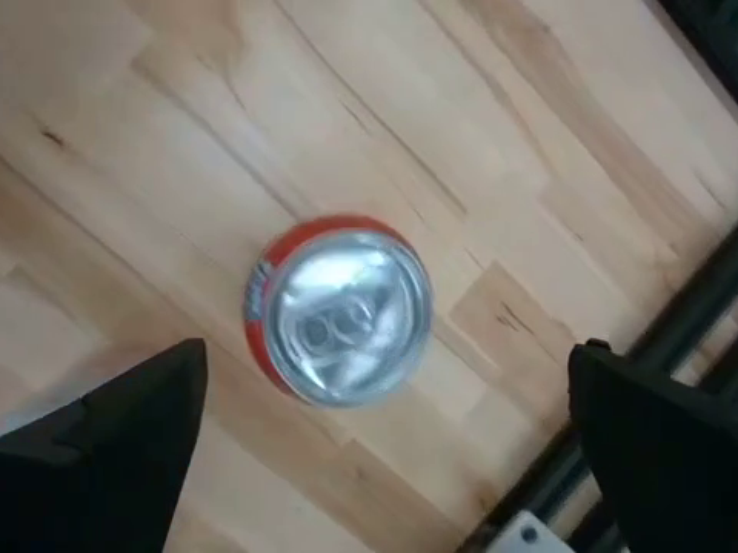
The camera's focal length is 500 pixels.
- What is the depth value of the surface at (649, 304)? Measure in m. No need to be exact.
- Around 0.31 m.
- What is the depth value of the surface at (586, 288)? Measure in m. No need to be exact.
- Around 0.30 m.
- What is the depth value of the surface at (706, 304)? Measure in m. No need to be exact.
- Around 0.30 m.
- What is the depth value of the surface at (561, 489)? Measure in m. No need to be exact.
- Around 0.29 m.
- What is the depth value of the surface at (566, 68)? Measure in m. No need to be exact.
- Around 0.29 m.
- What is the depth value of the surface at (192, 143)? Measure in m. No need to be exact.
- Around 0.25 m.
